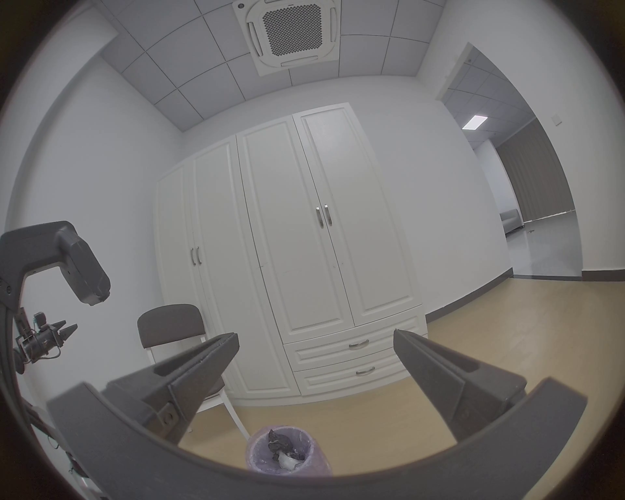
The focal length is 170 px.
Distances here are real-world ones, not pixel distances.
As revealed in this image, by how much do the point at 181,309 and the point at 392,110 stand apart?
2.634 meters

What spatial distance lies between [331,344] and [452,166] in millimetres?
2060

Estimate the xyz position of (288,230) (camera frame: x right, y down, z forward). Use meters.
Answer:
(-0.121, -0.108, 0.877)

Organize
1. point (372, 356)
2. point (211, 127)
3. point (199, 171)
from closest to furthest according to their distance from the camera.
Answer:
1. point (372, 356)
2. point (199, 171)
3. point (211, 127)

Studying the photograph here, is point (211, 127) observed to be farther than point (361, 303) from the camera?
Yes

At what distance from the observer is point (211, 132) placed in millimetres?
1593

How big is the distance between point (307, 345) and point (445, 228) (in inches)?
61.16

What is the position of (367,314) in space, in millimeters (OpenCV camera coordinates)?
(289, 328, 824)

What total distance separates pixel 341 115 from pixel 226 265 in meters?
1.166

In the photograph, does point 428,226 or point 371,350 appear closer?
point 371,350

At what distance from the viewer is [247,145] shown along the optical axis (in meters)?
0.927

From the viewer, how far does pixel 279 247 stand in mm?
876

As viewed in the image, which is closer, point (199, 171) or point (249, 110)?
point (199, 171)

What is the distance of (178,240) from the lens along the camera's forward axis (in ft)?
3.037

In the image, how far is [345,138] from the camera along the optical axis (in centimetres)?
88.6

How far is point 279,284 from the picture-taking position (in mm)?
865

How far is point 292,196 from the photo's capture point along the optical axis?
2.910 feet

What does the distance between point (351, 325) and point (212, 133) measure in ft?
7.889

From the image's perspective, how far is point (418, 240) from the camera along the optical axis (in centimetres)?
135.4

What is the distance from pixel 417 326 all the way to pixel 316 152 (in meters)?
1.134

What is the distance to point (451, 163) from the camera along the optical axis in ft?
4.495

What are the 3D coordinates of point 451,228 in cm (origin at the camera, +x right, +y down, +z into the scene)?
(133.5, -22.0, 133.2)

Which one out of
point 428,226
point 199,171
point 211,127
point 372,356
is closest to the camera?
point 372,356
